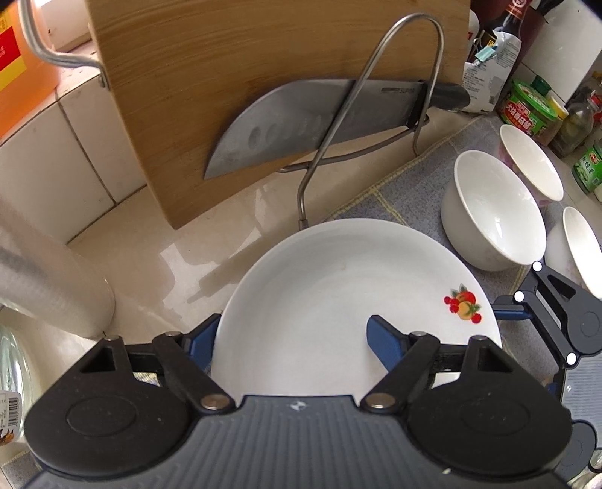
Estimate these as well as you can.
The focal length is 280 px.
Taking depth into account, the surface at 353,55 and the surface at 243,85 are 74 millimeters apart.
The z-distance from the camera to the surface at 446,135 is 287 millimeters.
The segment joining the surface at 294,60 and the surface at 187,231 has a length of 136 millimeters.
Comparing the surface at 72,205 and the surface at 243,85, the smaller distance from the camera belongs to the surface at 243,85.
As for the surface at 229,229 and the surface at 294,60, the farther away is the surface at 229,229.
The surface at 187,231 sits 191 millimeters from the camera.
